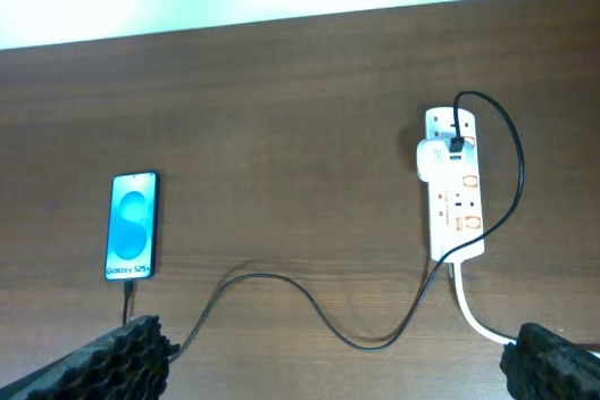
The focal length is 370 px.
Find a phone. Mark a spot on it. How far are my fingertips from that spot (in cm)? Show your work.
Where the fingertips would meet: pixel (340, 338), depth ≈ 9.5 cm
Phone: pixel (133, 203), depth ≈ 54.9 cm
Forward = object depth - fingertip depth = 54.9 - 9.5 = 45.4 cm
Right of the fingertips ≈ -31.1 cm
Down from the fingertips ≈ -3.4 cm
Total distance = √(forward² + right² + down²) = √(45.4² + (-31.1)² + (-3.4)²) = 55.1 cm
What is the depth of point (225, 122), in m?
0.57
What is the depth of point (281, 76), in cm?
57.9
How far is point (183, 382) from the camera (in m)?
0.49
